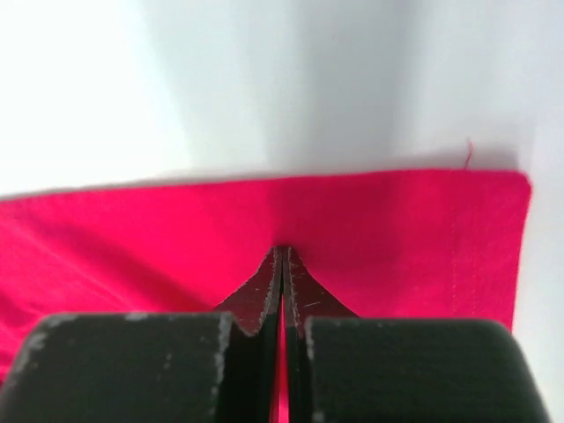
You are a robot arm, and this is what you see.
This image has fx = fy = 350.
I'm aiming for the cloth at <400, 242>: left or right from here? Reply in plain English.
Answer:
Hmm, right.
